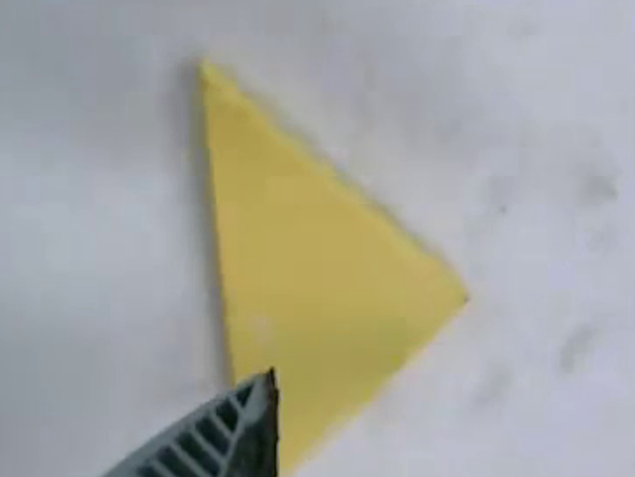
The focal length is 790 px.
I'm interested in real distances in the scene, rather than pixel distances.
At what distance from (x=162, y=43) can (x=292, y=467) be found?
0.098m

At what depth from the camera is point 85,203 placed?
16.6 centimetres

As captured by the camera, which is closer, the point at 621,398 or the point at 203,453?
the point at 203,453

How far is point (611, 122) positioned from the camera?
15.8 cm

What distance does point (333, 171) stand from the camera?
0.531 feet

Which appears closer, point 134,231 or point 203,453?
point 203,453

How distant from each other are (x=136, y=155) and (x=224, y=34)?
30mm

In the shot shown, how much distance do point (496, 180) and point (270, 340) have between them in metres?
0.059

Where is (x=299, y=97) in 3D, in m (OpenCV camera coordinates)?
(-0.003, -0.028, 0.158)

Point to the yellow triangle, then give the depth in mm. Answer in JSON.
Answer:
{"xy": [306, 270], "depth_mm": 168}

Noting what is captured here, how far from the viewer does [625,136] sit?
0.159 metres

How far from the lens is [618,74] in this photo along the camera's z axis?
0.509ft

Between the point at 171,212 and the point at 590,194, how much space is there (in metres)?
0.086

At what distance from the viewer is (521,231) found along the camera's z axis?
165 millimetres

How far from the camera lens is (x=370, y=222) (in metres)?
0.165

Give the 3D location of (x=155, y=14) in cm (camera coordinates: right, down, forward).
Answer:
(-3.1, -4.3, 15.4)

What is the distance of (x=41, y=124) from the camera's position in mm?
161
